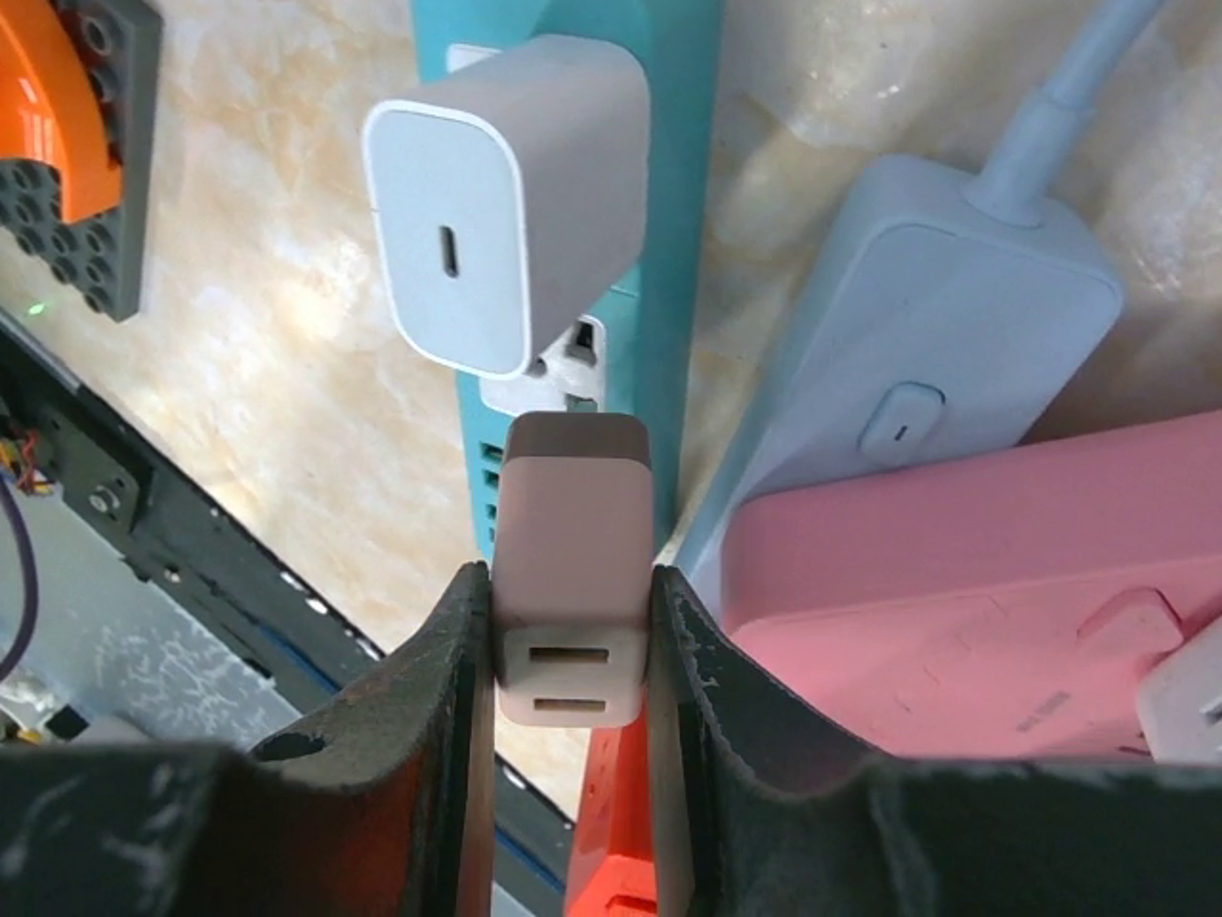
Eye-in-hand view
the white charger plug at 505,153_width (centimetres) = 5
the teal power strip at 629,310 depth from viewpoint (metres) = 0.17
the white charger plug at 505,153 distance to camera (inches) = 4
